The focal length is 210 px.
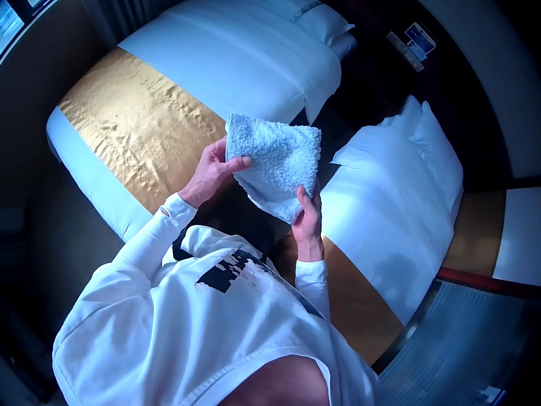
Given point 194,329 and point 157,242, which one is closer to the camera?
point 194,329

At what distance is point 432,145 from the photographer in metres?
1.153

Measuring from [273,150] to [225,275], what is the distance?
0.206m

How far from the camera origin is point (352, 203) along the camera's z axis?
3.290ft

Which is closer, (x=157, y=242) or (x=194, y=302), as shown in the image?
(x=194, y=302)

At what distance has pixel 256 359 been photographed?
13.4 centimetres

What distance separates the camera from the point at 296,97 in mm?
938

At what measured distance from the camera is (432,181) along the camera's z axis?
1167 mm

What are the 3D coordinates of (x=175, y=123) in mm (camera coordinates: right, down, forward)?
(-390, -337, 763)

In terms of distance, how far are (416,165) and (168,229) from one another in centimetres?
145.2

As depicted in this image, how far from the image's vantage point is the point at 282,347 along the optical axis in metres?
0.150

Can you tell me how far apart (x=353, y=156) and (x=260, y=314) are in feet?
3.695

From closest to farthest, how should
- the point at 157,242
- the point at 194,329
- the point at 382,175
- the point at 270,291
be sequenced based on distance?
the point at 194,329 → the point at 270,291 → the point at 157,242 → the point at 382,175

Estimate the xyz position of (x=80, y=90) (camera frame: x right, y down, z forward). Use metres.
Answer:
(-0.973, -0.606, 0.621)

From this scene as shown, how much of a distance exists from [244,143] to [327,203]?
2.591ft

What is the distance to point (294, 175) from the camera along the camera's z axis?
1.169 ft

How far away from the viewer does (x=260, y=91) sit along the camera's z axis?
88.6 cm

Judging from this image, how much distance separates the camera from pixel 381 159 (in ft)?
3.557

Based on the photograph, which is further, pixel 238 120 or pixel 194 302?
pixel 238 120

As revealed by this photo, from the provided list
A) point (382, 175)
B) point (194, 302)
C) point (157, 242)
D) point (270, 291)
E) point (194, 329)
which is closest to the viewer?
point (194, 329)

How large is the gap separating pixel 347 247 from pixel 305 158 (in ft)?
2.427

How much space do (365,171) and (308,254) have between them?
2.818 feet

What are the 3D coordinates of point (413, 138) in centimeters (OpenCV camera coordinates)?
(97.3, -42.3, 111.1)
